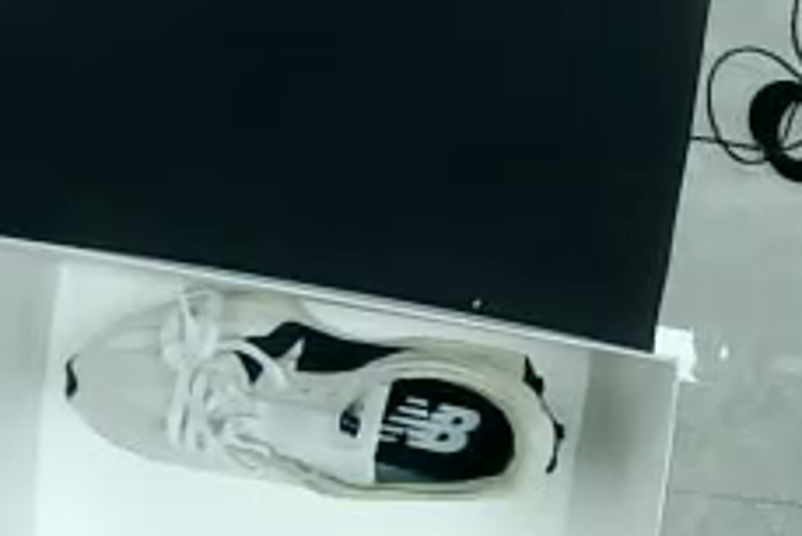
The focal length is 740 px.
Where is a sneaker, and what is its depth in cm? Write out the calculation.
Position in the image: (232, 383)
Opposite edges: (298, 484), (329, 330)
Size in the image = sqrt((329 - 298)^2 + (484 - 330)^2) = 157 px
Real size: about 8.6 cm
Depth = focal length * real size / size in the image = 740 * 8.6 / 157 = 40.5 cm
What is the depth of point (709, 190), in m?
1.262
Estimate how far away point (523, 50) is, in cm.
46.1
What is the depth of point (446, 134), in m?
0.461
